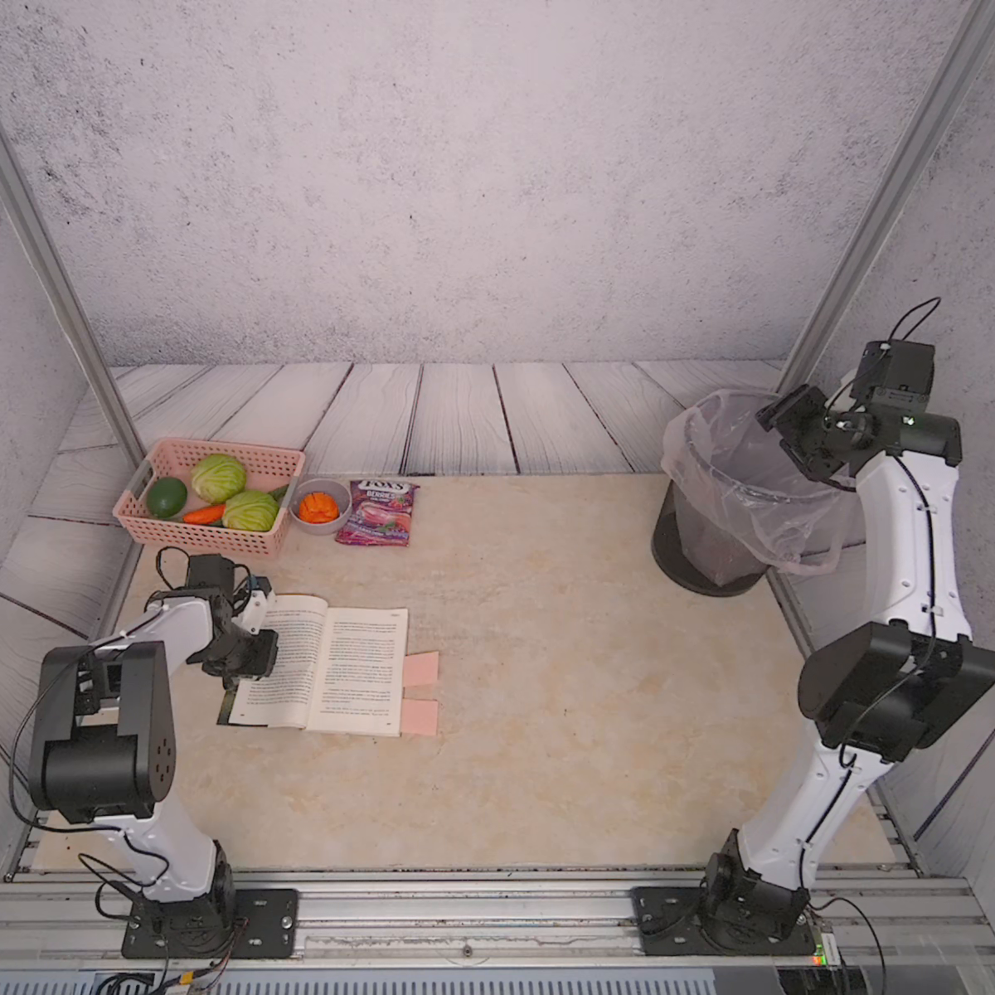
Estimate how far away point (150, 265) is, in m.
0.95
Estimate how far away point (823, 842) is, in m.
0.60
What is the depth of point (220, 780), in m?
0.86
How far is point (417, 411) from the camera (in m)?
1.15
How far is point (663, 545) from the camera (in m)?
1.10
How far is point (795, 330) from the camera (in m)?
1.03
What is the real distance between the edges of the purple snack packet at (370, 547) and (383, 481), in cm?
13.5
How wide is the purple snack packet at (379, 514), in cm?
12.4
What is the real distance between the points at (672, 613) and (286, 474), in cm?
73.6
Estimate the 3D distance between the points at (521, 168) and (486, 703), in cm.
75.8
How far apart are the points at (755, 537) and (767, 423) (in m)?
0.19
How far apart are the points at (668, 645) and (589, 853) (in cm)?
35.0
